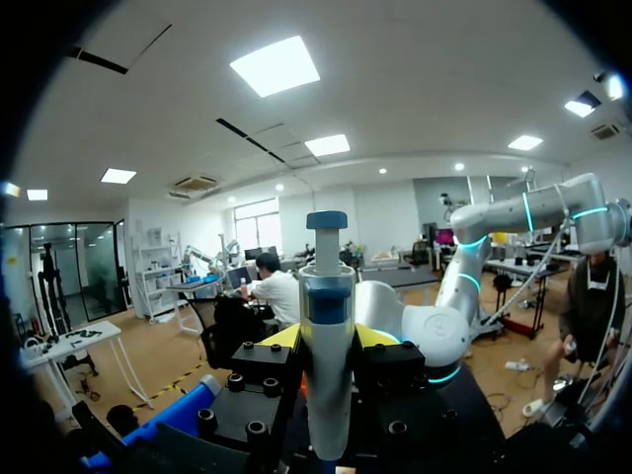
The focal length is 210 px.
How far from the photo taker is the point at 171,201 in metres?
4.059

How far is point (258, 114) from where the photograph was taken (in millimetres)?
1880

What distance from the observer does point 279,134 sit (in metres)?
2.458

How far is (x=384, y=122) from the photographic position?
7.723ft

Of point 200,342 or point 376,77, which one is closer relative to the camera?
point 376,77

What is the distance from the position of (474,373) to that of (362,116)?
2.951 meters

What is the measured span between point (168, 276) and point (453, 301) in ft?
16.342

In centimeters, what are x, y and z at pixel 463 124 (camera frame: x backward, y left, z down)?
(-214.7, -197.9, -175.5)

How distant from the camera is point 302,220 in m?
5.491

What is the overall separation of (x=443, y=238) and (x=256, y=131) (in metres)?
4.631

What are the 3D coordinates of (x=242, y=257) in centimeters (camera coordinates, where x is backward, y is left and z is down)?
(-337.8, 141.9, 17.6)

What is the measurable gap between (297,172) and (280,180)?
0.493 metres

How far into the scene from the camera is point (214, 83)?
47.47 inches

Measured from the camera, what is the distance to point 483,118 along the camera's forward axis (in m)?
1.836

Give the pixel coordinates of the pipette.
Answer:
(327, 286)

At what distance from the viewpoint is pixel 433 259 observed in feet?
15.129

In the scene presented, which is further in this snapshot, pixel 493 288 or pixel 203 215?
pixel 203 215

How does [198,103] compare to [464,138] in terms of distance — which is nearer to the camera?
[198,103]
